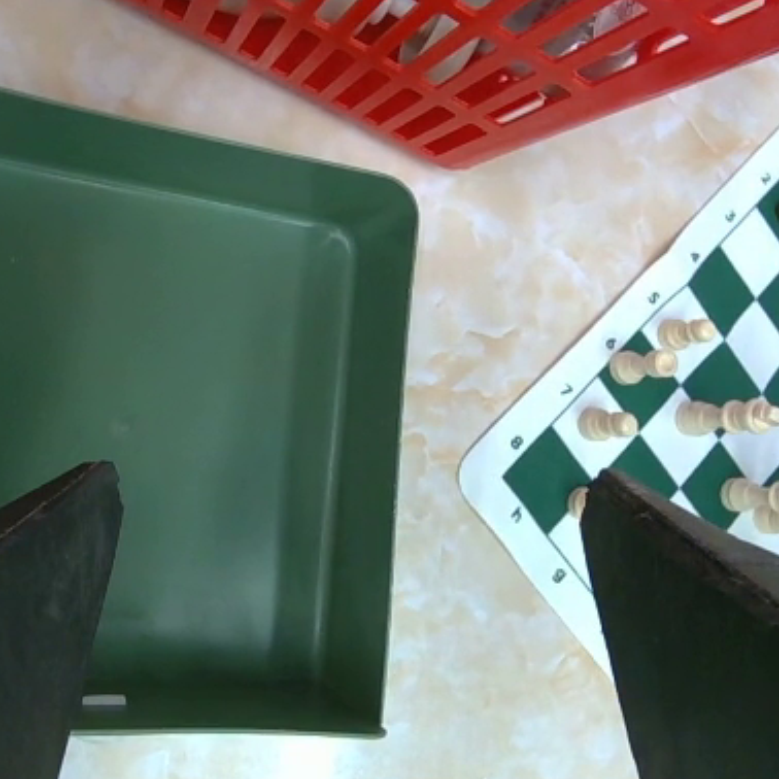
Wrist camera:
compared to the green tray at (79, 287), the cream-white pawn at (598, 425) is more to the right in this shot.
The way the cream-white pawn must go, vertically in the frame, to land at the board at (734, 271) is up.
Carrying the cream-white pawn to the board at (734, 271) means a horizontal move to the right in the frame.
Looking at the image, the cream-white pawn is positioned relative to the green tray at (79, 287) in this vertical direction: down.
